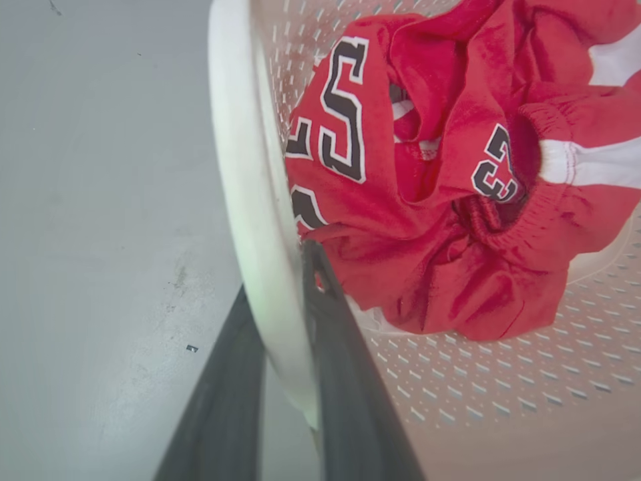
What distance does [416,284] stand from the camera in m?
0.245

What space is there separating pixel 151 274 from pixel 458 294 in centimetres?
26.7

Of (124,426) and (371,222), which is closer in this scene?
(371,222)

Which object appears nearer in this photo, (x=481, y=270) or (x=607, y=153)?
(x=607, y=153)

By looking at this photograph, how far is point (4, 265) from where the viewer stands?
286 millimetres

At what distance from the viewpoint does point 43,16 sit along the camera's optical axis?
0.270 m

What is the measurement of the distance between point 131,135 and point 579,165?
34.6 cm

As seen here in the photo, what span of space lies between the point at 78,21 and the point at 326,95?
0.270 metres

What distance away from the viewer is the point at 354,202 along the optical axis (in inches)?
8.01

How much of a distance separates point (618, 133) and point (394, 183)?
0.132 m

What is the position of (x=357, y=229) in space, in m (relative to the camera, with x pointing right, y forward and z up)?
(0.023, 0.211, 0.007)

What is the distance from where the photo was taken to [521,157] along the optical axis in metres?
0.209

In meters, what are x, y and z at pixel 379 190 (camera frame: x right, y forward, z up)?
(0.034, 0.194, 0.030)

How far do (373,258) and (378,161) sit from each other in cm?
6.9

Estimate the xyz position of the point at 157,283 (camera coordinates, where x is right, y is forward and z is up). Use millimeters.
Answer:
(-157, 304, -41)

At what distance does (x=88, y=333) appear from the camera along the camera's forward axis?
298 millimetres

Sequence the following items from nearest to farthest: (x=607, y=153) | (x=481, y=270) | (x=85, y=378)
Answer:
(x=607, y=153), (x=481, y=270), (x=85, y=378)

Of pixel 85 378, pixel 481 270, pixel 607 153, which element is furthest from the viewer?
pixel 85 378

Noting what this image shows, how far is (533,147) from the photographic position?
0.203 m

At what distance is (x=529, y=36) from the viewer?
211 mm

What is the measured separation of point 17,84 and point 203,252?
0.773 feet

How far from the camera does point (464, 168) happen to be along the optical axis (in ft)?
0.651
